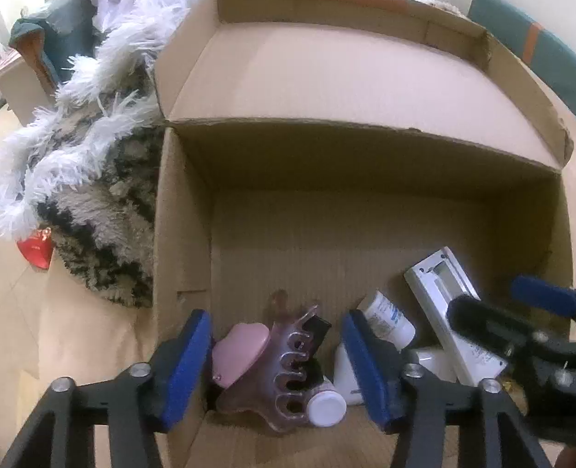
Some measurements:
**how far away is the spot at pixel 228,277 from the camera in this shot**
8.4 in

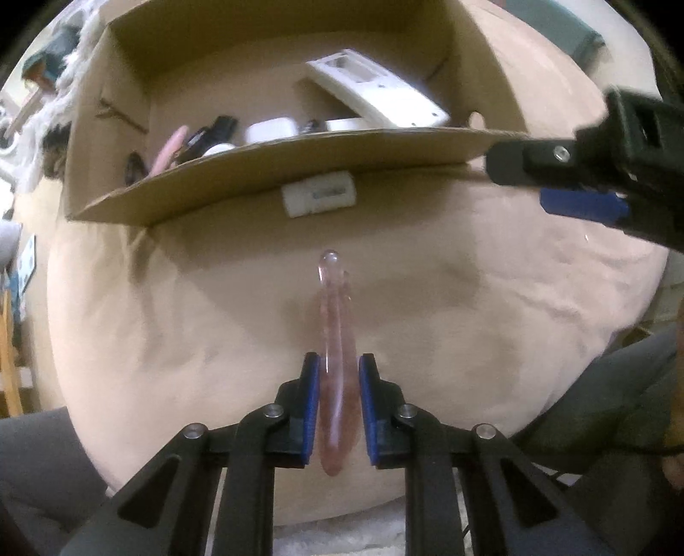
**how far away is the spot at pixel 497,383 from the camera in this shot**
6.7 in

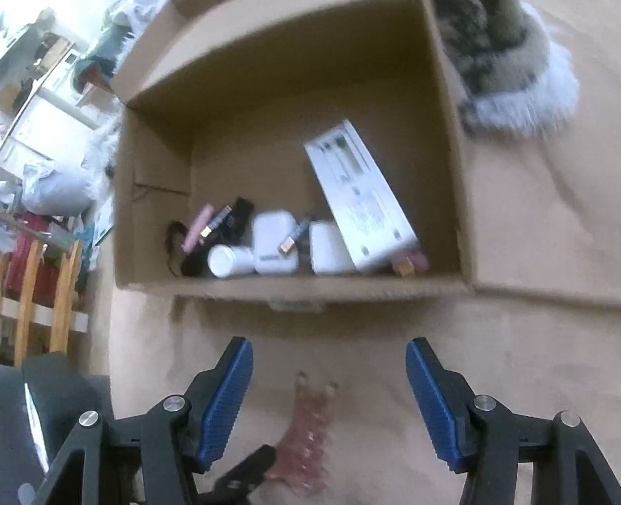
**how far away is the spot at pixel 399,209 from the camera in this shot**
7.6 in

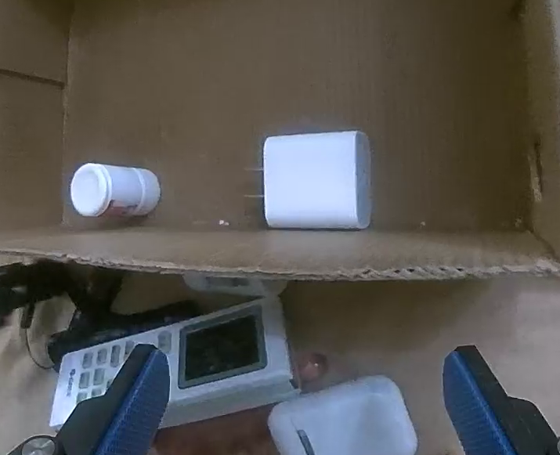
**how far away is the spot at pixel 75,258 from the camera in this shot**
6.3 in

